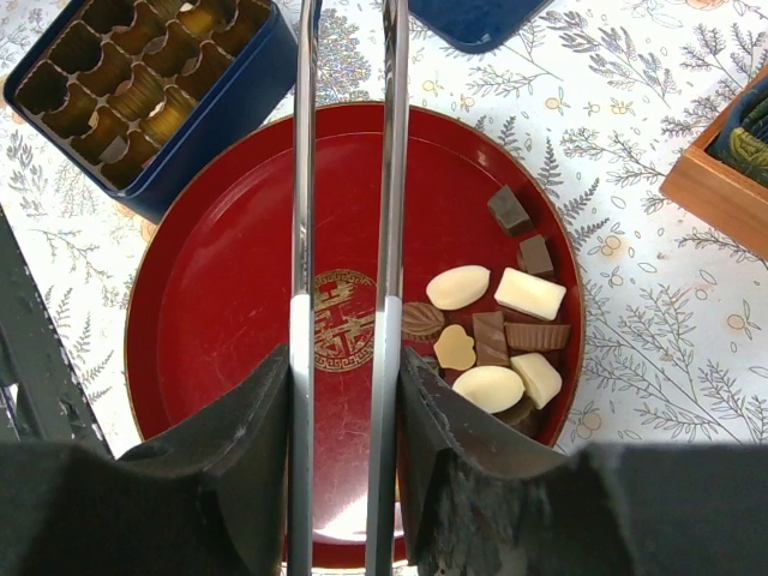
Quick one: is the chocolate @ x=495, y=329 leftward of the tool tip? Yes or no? no
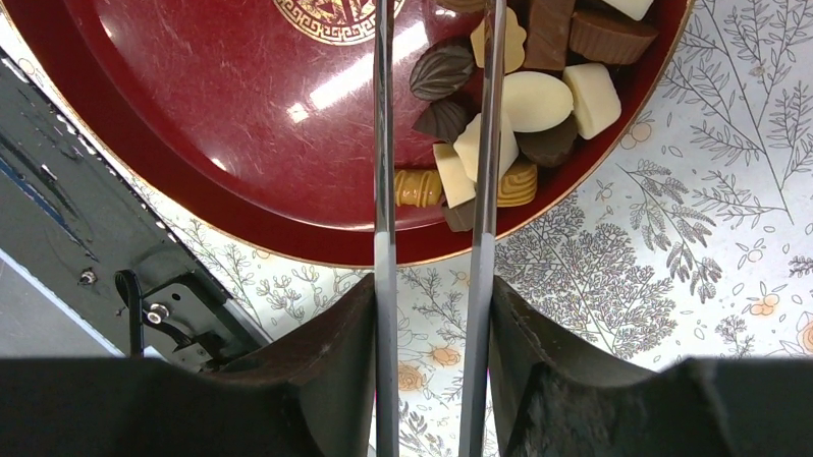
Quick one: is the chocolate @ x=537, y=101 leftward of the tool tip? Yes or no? no
